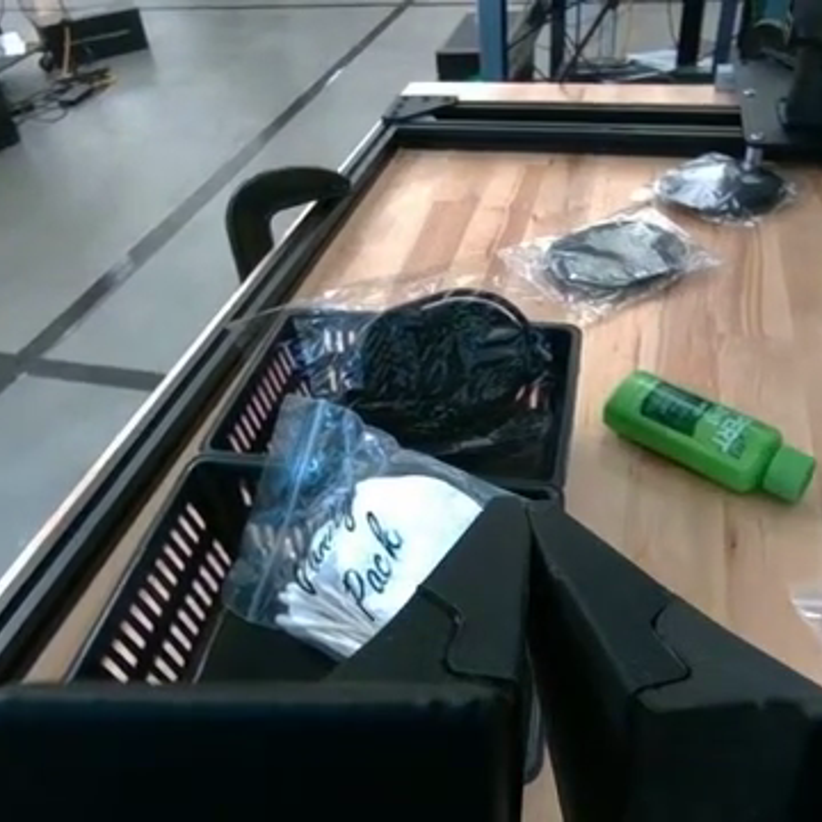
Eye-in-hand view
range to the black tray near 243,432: 35.4 centimeters
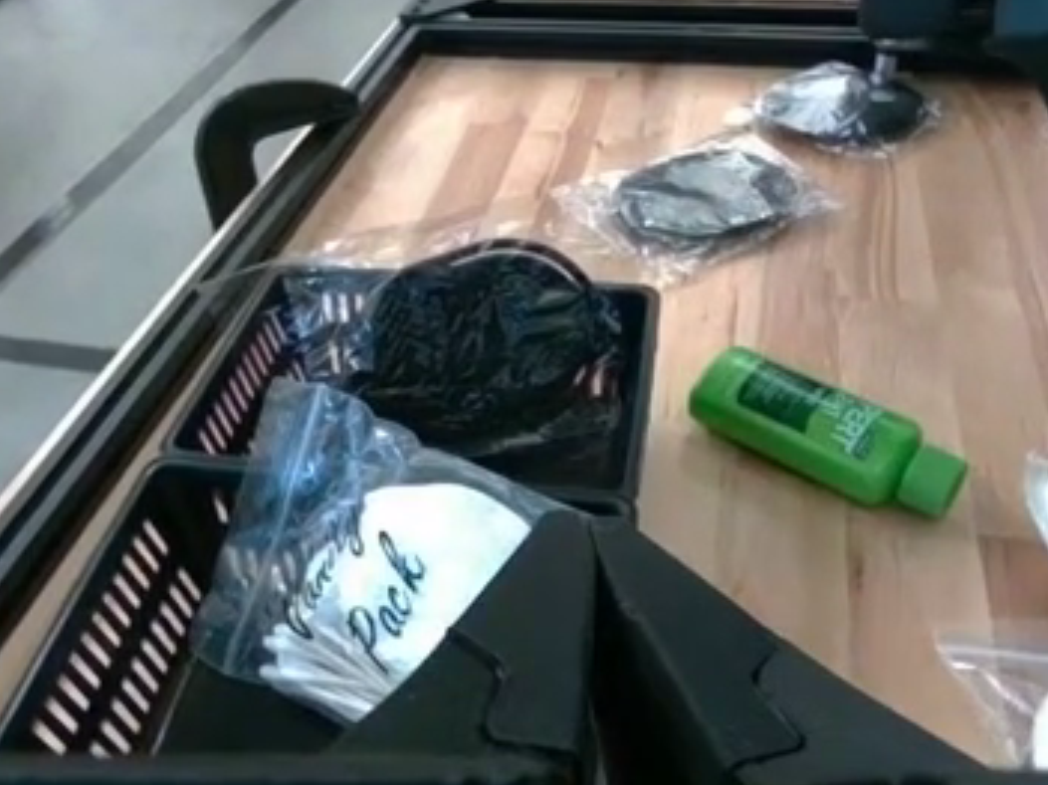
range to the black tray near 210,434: 34.9 centimeters
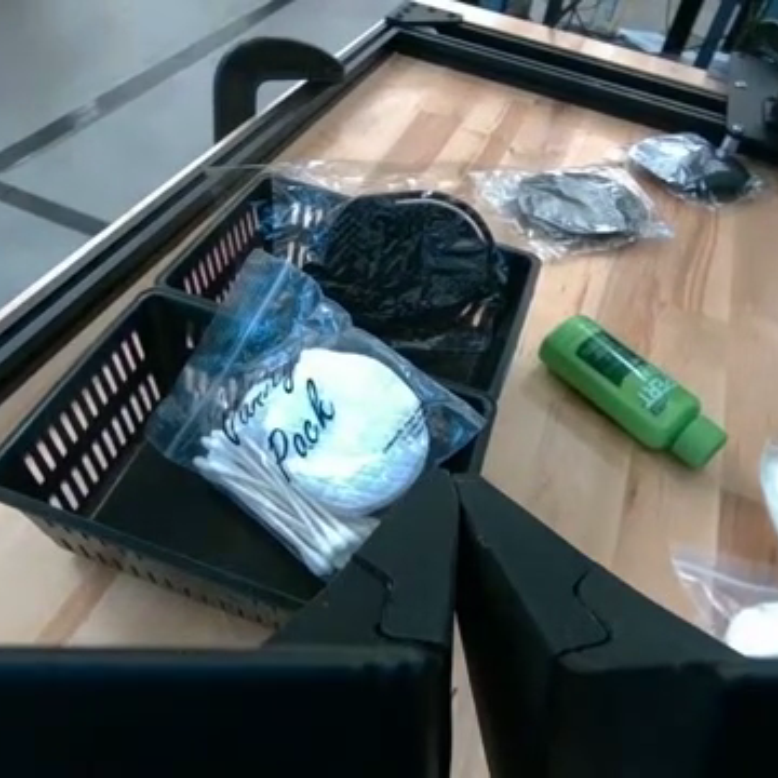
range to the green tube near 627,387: 35.2 centimeters
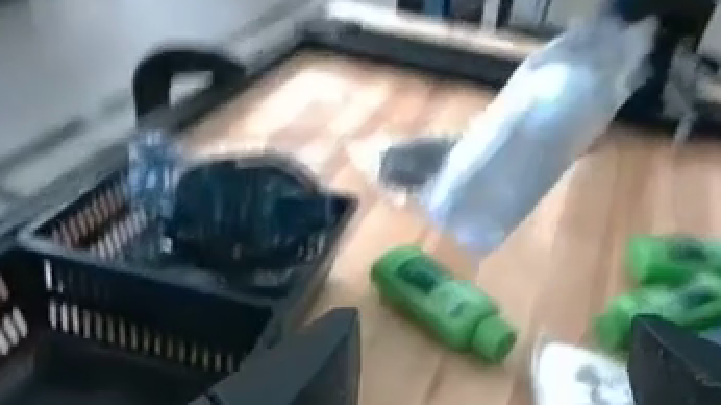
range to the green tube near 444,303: 40.5 centimeters
